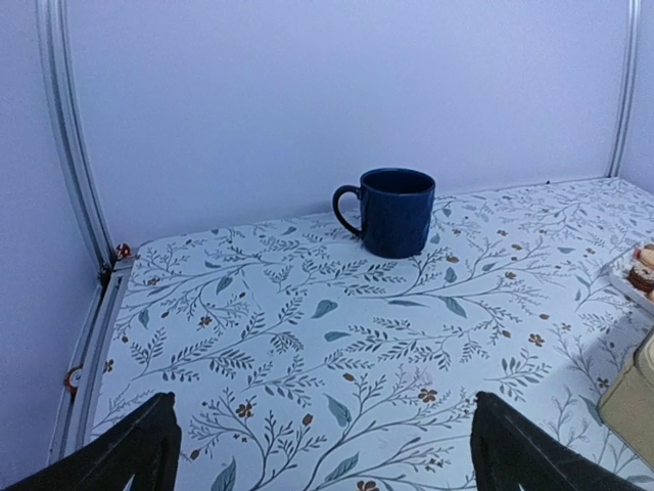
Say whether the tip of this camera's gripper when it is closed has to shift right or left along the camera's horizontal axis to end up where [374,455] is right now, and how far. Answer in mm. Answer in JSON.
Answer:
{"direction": "right", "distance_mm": 33}

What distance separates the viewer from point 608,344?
255 millimetres

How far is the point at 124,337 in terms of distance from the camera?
0.296 meters

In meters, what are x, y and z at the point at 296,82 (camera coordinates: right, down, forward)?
(-0.037, -0.215, 0.441)

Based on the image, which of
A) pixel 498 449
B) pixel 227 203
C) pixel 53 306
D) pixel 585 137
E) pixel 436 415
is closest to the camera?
pixel 498 449

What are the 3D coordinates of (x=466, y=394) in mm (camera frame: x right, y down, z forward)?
(110, 119, 238)

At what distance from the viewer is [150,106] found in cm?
39.7

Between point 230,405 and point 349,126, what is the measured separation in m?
0.403

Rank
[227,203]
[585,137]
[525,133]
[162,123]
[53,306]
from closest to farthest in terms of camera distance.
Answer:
1. [53,306]
2. [162,123]
3. [227,203]
4. [525,133]
5. [585,137]

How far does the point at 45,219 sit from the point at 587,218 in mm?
799

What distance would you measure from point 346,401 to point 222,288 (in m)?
0.190

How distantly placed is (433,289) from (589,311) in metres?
0.183

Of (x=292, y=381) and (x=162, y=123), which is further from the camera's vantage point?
(x=162, y=123)

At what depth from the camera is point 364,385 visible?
254mm

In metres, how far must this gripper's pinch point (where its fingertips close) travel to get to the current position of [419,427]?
0.162

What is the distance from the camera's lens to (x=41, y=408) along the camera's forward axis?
22.4 centimetres

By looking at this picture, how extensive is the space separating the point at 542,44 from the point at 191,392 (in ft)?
2.541

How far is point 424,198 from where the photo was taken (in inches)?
14.32

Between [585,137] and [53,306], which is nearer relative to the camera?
[53,306]

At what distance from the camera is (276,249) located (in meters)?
0.435

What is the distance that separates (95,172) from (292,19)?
0.340 m

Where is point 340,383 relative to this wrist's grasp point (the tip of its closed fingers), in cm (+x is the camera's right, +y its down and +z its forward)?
(1.3, 5.9, 16.3)

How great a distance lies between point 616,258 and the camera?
0.362 metres

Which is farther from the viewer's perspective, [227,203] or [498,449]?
[227,203]

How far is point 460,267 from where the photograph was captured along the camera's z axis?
38.5cm

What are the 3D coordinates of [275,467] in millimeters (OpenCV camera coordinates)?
(-32, 148, 194)

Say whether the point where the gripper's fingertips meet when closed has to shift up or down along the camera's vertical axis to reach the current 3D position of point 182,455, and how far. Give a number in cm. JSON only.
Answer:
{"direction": "down", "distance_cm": 9.7}
